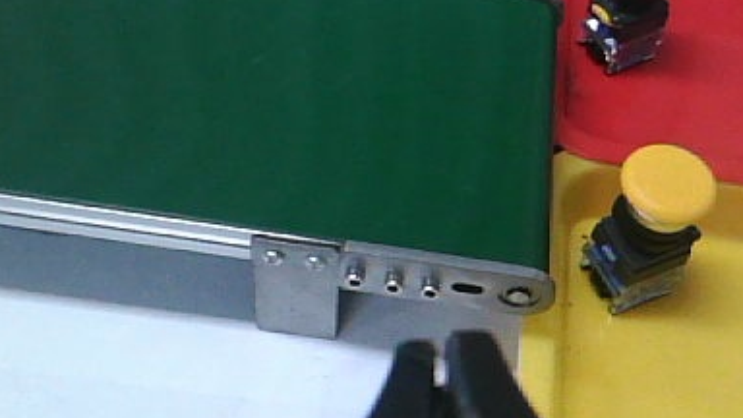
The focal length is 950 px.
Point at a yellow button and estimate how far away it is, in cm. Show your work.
Pixel: (666, 179)
Endpoints: (622, 188), (714, 188)
Size in the image = 714 - 622 = 92 px
Real size ≈ 3.6 cm
Depth = focal length * real size / size in the image = 950 * 3.6 / 92 = 37.2 cm
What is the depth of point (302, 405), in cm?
38.0
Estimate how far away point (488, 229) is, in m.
0.359
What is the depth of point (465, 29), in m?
0.425
